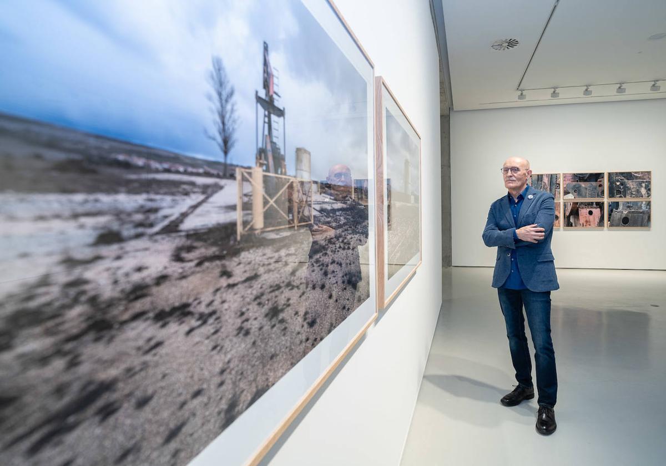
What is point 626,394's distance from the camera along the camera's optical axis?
3148mm

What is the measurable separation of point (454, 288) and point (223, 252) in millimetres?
7374

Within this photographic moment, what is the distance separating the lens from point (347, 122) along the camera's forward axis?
3.57 feet

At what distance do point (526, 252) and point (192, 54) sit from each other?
2811 millimetres

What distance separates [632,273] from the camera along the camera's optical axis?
8.90 meters

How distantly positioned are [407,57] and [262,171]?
2217 millimetres

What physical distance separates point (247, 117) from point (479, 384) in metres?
3.41

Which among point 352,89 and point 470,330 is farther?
point 470,330

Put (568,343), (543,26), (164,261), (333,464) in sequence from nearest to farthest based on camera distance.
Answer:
(164,261)
(333,464)
(568,343)
(543,26)

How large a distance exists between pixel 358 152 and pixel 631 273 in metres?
10.3

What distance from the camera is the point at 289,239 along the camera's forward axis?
751mm

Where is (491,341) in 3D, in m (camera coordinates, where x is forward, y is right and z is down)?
(4.42, 1.80, 1.23)

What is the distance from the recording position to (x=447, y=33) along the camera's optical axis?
5910 mm

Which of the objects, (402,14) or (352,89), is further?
(402,14)

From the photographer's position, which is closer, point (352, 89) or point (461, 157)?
point (352, 89)

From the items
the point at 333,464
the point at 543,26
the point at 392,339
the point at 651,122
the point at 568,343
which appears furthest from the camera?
the point at 651,122

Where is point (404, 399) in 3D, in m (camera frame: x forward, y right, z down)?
(2.35, 0.43, 1.00)

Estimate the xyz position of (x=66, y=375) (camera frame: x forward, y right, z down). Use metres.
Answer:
(0.33, -0.23, 0.12)

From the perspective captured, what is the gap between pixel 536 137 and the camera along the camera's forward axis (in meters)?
9.72

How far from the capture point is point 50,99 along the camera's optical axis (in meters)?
0.32

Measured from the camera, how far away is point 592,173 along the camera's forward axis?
9.41 meters

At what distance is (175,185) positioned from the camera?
0.45 metres

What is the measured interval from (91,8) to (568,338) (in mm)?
5261
